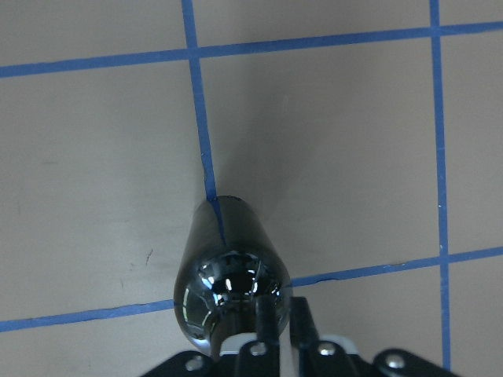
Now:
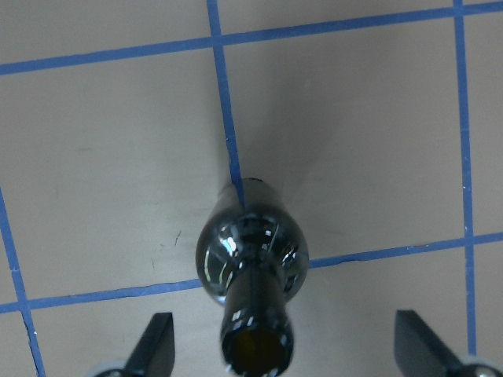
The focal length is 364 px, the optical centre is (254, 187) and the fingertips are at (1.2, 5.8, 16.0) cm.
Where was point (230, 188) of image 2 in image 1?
[206, 207]
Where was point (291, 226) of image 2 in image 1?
[273, 260]
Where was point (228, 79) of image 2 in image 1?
[204, 93]
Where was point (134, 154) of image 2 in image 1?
[103, 168]
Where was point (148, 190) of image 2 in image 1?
[118, 206]
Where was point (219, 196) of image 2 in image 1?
[194, 215]
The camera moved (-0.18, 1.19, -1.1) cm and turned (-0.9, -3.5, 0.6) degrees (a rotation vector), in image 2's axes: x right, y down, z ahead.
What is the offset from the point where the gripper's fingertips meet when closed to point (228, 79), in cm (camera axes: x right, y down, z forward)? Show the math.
Match in image 1: (204, 93)
Lens distortion: small
Corrected for the turn = (204, 93) rotated by (0.9, 3.5, -0.6) degrees = (225, 88)
Parallax in y = 88 - 79 = 9 px, too small to triangulate
Estimated depth ≈ 35.7 cm
Right of the camera = (x - centre x) × depth / focal length = (228 - 254) × 35.7 / 364 = -2.6 cm
Down from the camera = (y - centre y) × depth / focal length = (79 - 187) × 35.7 / 364 = -10.6 cm
From the fingertips = (right, down, depth) - fingertips = (-2.6, -10.6, 35.7) - (1.2, 5.8, 16.0) = (-3.8, -16.4, 19.7) cm
Between the fingers? no
